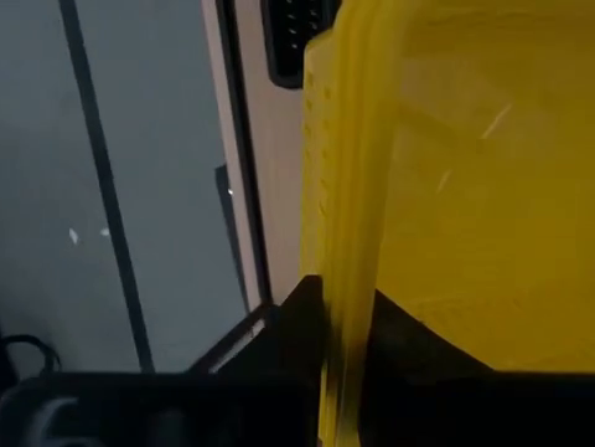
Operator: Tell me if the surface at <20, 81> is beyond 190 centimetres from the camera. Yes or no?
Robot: no
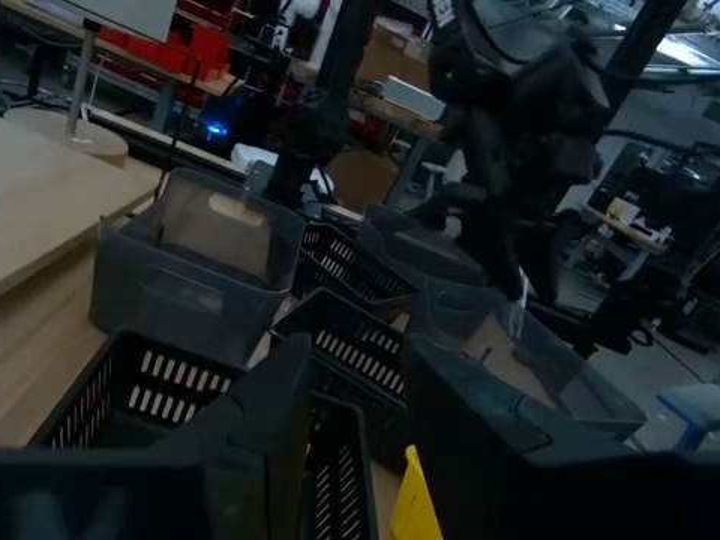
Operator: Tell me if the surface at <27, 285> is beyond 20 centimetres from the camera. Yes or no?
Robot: yes
